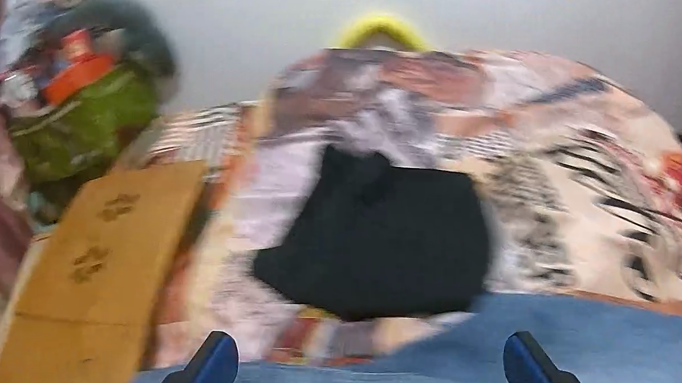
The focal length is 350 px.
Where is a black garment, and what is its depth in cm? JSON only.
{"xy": [380, 241], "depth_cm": 41.3}
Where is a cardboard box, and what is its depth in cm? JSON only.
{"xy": [78, 331], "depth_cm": 33.9}
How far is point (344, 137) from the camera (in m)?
0.529
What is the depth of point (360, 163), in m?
0.483
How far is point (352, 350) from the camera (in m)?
0.326
